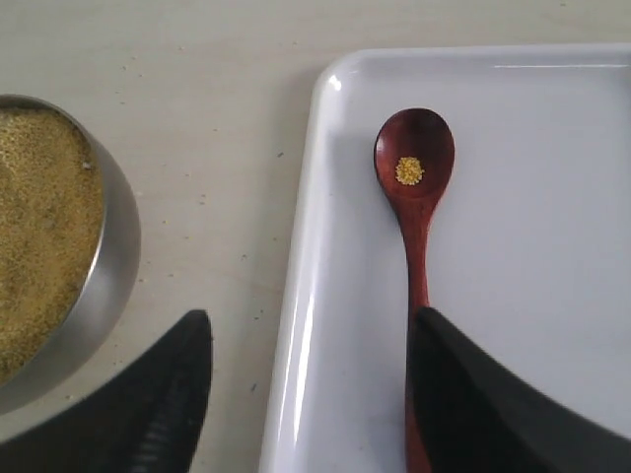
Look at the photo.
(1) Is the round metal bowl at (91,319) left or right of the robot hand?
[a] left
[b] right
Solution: a
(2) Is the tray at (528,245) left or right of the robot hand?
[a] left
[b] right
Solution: b
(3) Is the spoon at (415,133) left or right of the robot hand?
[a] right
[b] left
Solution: a
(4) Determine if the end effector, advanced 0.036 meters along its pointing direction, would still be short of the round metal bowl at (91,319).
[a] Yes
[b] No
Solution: a
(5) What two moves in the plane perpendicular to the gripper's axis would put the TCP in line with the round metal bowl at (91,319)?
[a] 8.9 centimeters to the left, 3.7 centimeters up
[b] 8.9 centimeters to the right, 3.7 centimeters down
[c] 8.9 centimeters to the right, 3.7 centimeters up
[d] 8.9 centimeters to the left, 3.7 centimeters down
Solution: d
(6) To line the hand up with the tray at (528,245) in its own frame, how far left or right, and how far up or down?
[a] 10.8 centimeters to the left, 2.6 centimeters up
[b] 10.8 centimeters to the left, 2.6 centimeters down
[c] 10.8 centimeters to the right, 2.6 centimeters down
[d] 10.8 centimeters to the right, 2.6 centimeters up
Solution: c
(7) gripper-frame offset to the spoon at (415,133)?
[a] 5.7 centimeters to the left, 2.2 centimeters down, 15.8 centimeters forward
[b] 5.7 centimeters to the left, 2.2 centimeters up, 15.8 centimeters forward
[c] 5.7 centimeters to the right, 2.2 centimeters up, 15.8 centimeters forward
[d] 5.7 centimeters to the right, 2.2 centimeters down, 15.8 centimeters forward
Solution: c
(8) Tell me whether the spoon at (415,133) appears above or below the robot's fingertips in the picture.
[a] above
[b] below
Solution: a
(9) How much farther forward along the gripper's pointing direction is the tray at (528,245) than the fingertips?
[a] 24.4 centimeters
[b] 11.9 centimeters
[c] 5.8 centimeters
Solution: b
